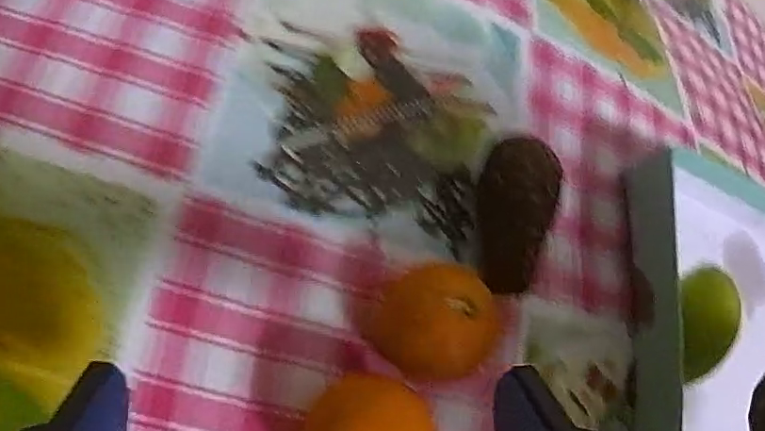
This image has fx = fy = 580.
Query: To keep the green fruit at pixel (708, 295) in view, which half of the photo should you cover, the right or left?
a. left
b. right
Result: a. left
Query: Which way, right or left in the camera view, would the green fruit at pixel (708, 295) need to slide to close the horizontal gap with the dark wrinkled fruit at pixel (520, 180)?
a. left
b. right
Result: a. left
